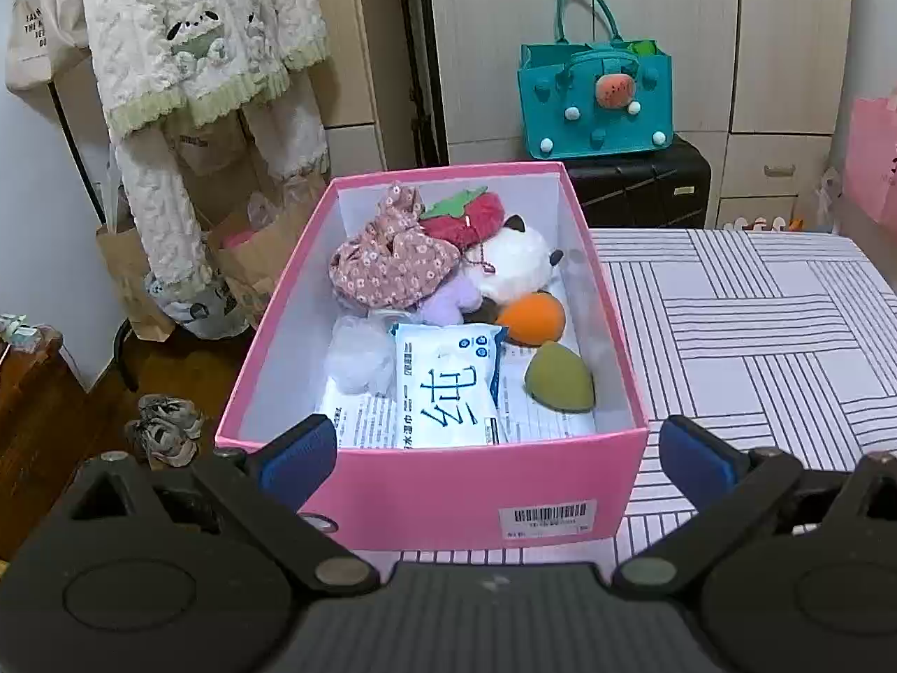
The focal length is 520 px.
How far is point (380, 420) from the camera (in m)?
0.36
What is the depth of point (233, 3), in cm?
76.9
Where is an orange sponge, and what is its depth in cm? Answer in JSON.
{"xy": [535, 319], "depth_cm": 39.7}
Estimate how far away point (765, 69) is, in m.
1.04
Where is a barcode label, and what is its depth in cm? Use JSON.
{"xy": [574, 518], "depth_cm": 25.5}
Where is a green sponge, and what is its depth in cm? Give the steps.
Location: (558, 379)
Endpoints: (550, 407), (576, 354)
Size in pixels = √((576 − 550)² + (407 − 354)²) = 59 px
Actual size ≈ 4.0 cm
Depth = focal length × actual size / size in pixels = 520 × 4.0 / 59 = 35.3 cm
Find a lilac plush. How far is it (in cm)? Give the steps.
Location: (457, 298)
Endpoints: (429, 324), (473, 283)
Size in pixels = √((473 − 429)² + (324 − 283)²) = 60 px
Actual size ≈ 4.6 cm
Depth = focal length × actual size / size in pixels = 520 × 4.6 / 60 = 39.9 cm
